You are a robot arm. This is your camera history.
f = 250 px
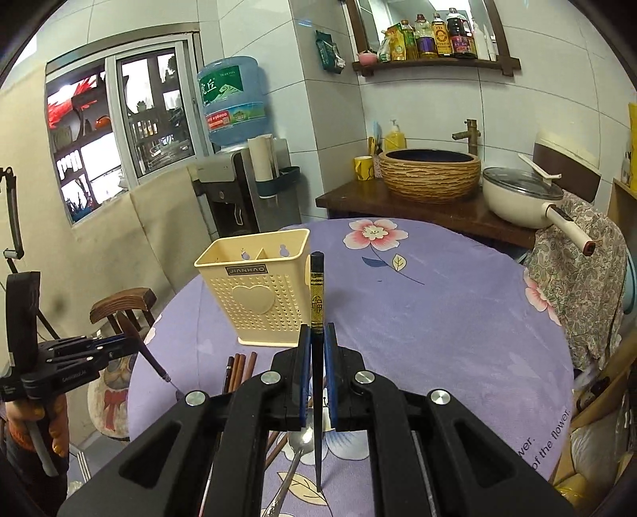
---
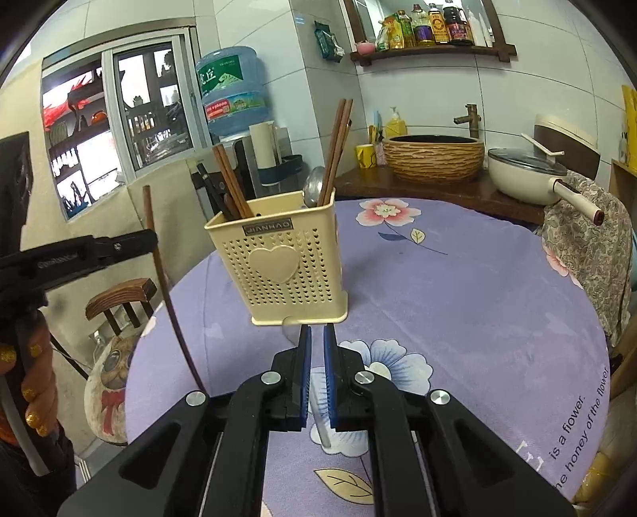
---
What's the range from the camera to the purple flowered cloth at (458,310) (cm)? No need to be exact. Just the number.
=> 27
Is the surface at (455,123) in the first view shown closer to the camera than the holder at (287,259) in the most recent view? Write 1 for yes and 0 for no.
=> 0
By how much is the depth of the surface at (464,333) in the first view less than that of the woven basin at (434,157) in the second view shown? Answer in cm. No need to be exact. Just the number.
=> 32
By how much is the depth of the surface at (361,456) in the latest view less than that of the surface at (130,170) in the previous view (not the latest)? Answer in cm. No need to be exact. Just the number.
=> 59
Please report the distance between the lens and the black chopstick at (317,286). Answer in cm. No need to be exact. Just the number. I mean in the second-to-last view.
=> 11
